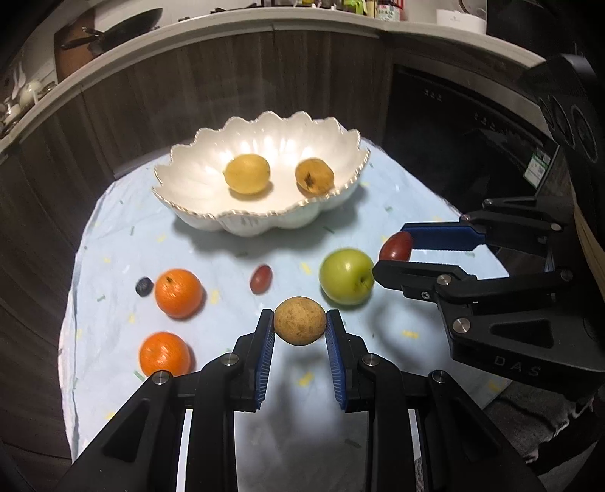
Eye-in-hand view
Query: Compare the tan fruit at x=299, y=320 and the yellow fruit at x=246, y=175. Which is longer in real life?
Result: yellow fruit
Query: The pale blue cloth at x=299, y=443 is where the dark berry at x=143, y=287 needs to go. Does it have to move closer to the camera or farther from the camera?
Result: closer
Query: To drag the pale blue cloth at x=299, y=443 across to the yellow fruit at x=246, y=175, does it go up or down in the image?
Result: up
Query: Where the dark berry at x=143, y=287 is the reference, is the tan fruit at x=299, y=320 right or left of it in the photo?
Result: right
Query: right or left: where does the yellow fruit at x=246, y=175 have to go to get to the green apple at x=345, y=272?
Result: right
